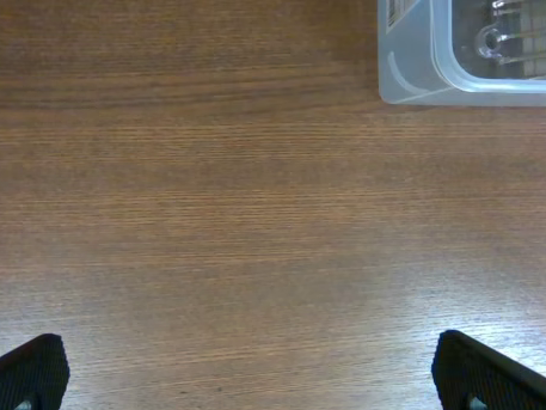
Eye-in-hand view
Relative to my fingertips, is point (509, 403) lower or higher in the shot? lower
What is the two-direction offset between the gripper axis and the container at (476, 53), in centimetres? right: 15.6 centimeters; up: 5.6 centimeters
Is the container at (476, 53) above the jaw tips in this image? yes
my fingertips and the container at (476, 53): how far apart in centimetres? 27.7 centimeters
